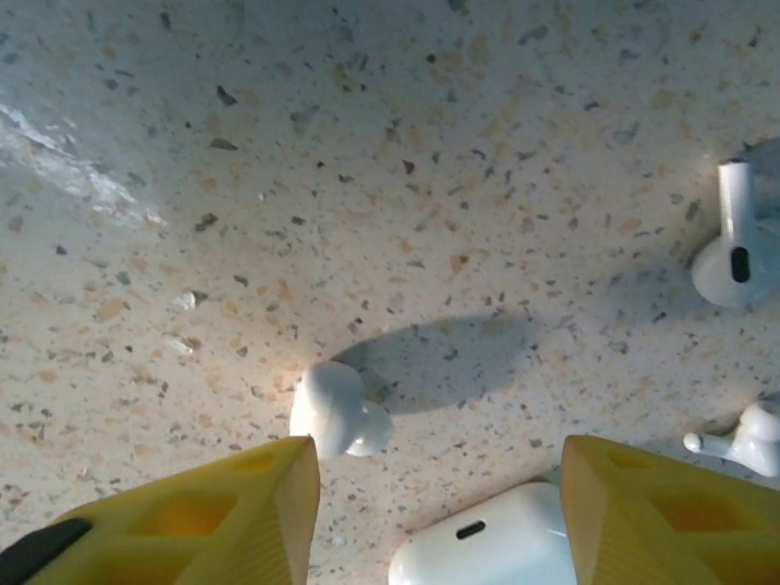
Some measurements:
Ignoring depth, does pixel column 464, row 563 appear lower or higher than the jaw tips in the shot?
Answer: Lower.
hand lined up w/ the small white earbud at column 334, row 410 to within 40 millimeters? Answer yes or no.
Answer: Yes.
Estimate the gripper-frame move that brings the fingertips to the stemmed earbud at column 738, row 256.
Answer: Right: 60 millimeters / up: 28 millimeters / forward: 27 millimeters.
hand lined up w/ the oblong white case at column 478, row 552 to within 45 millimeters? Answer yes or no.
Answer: No.
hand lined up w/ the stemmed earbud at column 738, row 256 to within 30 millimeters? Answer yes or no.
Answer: No.
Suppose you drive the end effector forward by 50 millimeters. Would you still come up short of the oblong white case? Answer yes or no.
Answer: No.
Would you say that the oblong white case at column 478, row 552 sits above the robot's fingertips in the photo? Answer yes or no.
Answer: No.
